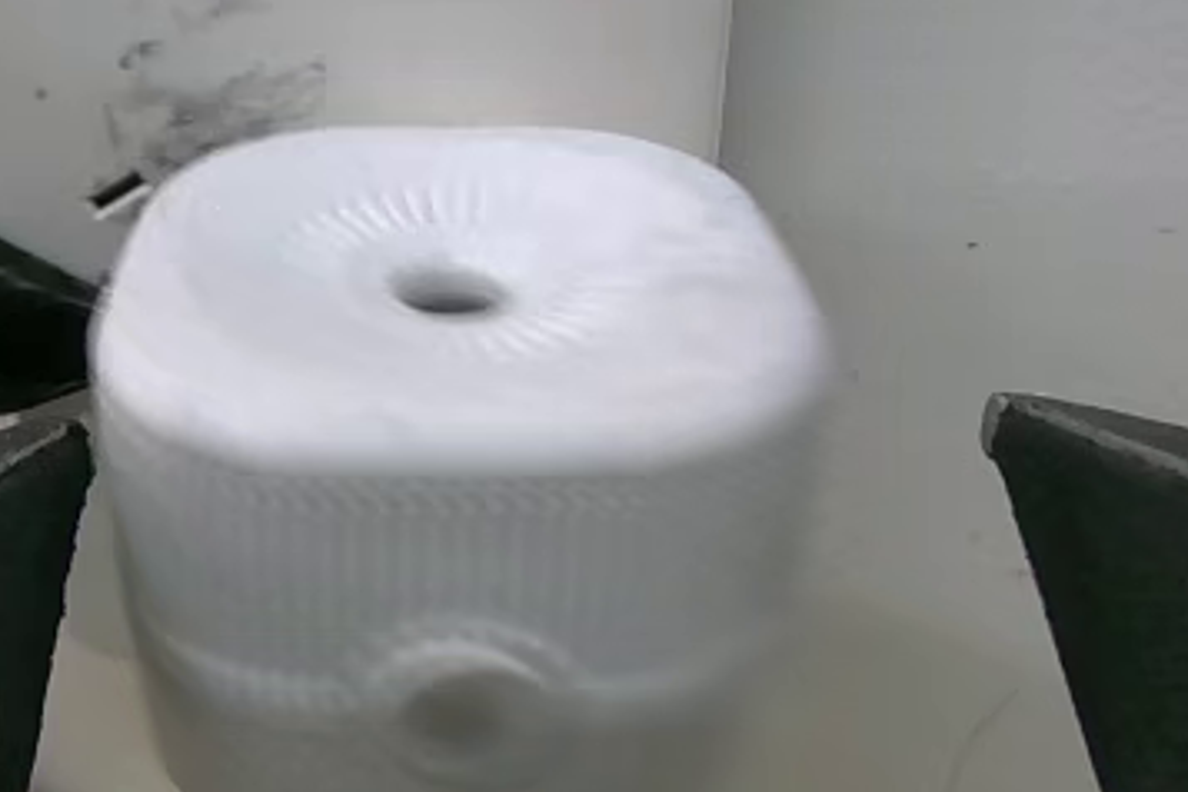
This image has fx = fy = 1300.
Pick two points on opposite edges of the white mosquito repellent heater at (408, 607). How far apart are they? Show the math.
Actual span ≈ 5.0 cm
Edges: (124, 607), (783, 607)
Span in the image = 783 - 124 = 659 px
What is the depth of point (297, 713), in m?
0.09
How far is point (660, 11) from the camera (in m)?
0.13
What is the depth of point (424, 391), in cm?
8.8
